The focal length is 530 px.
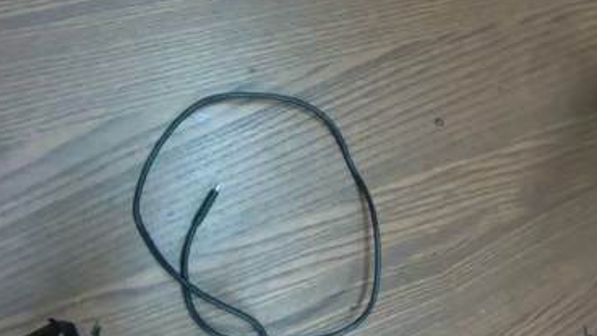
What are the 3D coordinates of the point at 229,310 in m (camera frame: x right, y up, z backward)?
(-0.053, -0.112, -0.420)

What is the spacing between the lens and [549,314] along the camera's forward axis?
0.499 m

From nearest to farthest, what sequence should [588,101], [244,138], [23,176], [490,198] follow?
[23,176] → [244,138] → [490,198] → [588,101]

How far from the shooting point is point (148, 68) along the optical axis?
0.426 meters

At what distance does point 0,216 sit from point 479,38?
1.445 feet

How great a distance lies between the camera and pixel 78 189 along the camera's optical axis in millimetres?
403

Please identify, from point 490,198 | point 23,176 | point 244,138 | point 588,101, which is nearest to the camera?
point 23,176

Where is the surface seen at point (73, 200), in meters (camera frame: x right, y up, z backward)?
(-0.164, -0.024, -0.402)

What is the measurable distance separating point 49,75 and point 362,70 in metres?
0.253

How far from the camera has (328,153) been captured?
45.8cm

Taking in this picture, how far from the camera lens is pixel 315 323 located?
43.8 centimetres

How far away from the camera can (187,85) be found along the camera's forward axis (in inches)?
17.05

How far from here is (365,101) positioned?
0.473 m

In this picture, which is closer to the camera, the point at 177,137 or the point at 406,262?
the point at 177,137

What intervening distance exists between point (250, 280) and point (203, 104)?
5.75 inches

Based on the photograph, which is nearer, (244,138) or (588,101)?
(244,138)

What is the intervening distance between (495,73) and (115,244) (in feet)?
1.251

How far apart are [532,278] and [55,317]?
0.417m

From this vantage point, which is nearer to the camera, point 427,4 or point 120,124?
point 120,124

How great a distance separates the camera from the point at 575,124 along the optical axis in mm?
533

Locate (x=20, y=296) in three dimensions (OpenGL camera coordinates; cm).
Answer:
(-19.4, -9.0, -38.6)

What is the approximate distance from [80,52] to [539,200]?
43.5cm

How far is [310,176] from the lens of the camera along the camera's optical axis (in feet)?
1.479
